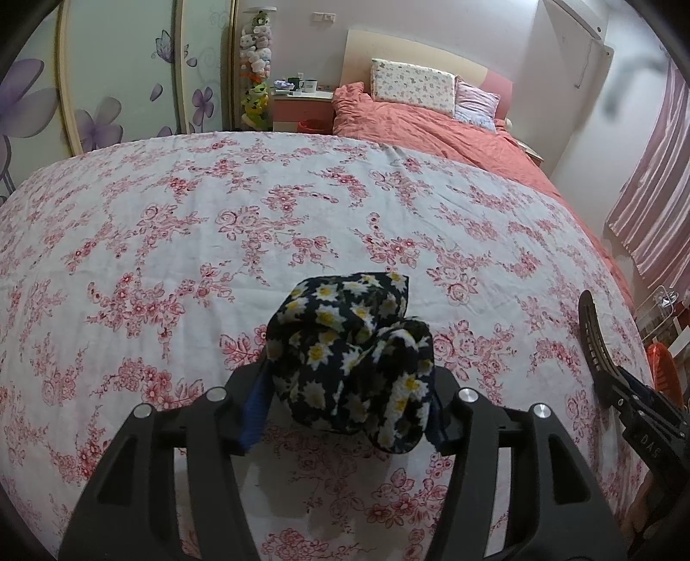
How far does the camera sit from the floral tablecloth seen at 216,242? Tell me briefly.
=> I'd estimate 16.3 centimetres.
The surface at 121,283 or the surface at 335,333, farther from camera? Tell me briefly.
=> My answer is the surface at 121,283.
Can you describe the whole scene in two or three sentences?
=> A black gripper holds a bunched-up dark cloth with white and yellow flowers over a surface covered in white fabric with a red floral print. Another black gripper or tool reaches in from the right side. Behind the surface are a bed with coral-coloured bedding, a bedside cabinet, a stack of plush toys and wardrobe-like panels decorated with purple flowers.
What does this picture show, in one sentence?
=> It shows a black gripper with a crumpled, daisy-patterned dark cloth between its jaws above a red-and-white floral covering in a bedroom.
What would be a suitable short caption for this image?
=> A gripper holds a flowery dark cloth in a bedroom.
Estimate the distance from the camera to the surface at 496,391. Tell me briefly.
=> The camera is 12.4 centimetres from the surface at 496,391.
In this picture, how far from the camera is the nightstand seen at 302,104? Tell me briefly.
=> That's 149.5 centimetres.
